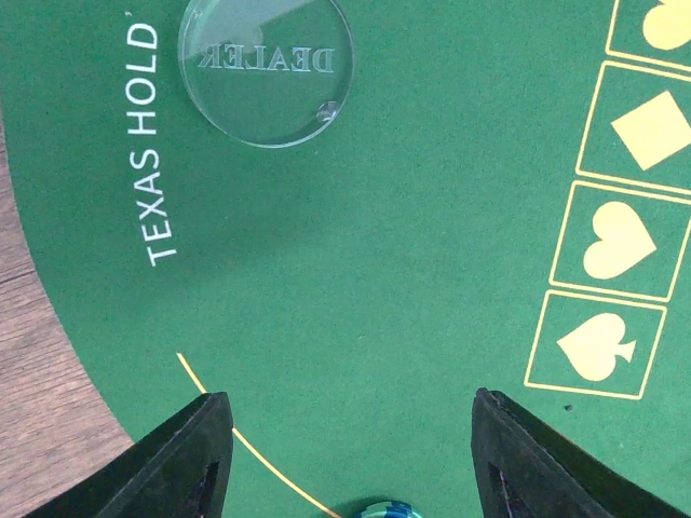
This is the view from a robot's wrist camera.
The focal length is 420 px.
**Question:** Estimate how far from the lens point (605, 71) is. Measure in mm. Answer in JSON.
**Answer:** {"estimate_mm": 161}

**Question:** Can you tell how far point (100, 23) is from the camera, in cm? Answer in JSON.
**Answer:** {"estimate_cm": 14.6}

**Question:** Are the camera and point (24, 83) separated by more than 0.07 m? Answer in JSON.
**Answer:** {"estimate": true}

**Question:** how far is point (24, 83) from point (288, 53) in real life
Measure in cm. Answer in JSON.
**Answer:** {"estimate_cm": 9.4}

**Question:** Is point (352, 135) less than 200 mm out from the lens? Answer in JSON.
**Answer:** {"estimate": true}

